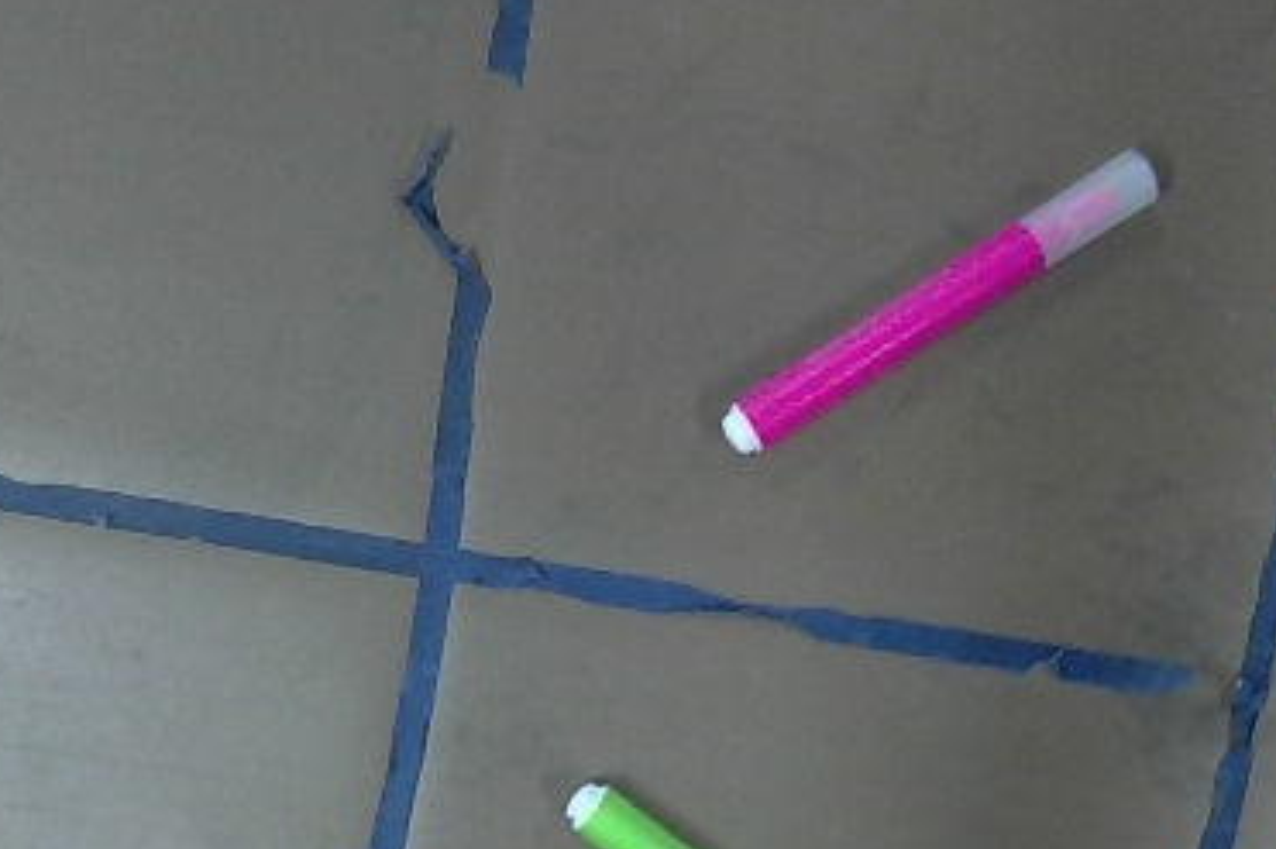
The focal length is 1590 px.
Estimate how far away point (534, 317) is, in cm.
44.5
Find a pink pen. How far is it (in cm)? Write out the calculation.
Pixel: (1119, 190)
Edge pixels: (731, 438), (1151, 169)
Apparent span = sqrt((1151 - 731)^2 + (438 - 169)^2) = 499 px
Real span ≈ 13.5 cm
Distance = focal length * real span / apparent span = 1590 * 13.5 / 499 = 43.0 cm
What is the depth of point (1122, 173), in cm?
43.1
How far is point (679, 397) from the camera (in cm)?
44.8
